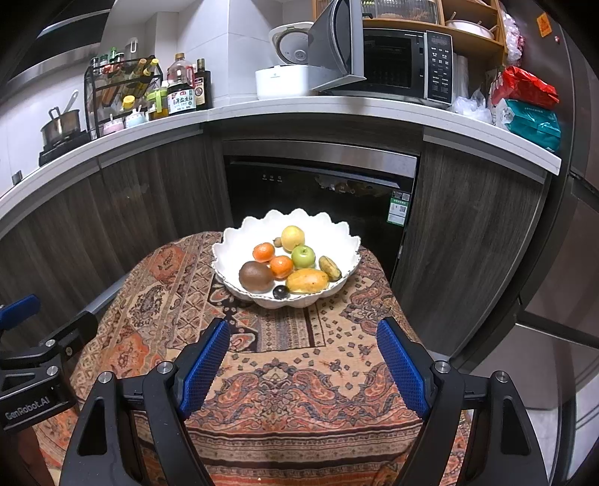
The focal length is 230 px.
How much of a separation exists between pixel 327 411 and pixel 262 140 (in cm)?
64.8

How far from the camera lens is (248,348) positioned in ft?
1.08

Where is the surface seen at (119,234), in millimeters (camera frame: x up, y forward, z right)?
(64, 486, -505)

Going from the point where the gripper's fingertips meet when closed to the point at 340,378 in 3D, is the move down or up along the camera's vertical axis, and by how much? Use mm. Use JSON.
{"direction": "down", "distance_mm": 131}

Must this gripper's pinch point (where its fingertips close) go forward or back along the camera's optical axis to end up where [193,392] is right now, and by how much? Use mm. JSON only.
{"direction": "back", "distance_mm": 61}

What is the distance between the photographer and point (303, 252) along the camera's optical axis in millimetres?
441

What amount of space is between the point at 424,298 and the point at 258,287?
48.9 centimetres

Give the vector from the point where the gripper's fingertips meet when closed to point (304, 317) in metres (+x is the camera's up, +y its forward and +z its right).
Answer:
(-0.064, 0.250, 0.003)

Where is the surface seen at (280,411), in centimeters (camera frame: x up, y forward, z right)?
(-19.5, 24.5, -2.7)

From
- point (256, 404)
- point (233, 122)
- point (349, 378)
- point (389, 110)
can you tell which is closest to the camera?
point (256, 404)

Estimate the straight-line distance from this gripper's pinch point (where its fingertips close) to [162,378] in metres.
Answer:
0.08

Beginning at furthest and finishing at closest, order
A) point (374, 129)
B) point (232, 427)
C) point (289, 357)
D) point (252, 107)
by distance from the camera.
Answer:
point (252, 107), point (374, 129), point (289, 357), point (232, 427)

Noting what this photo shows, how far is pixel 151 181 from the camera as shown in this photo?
0.53m

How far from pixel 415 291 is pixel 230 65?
1060 millimetres

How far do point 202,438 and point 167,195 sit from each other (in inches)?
25.31

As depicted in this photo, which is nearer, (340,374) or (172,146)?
(340,374)

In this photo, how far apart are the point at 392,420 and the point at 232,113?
77.0 cm

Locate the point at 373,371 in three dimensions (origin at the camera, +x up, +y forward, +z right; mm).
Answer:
(-162, 288, 101)

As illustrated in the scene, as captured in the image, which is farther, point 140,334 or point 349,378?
point 140,334

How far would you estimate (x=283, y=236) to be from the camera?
50.2 cm

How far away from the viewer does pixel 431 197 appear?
1.495 feet

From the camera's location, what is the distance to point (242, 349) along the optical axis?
32.8 centimetres

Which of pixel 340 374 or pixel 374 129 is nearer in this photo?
pixel 340 374

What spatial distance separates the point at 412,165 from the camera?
43.8cm

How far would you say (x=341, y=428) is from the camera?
0.736 feet

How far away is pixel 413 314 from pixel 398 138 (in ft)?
1.70

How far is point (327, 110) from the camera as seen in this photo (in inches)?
17.07
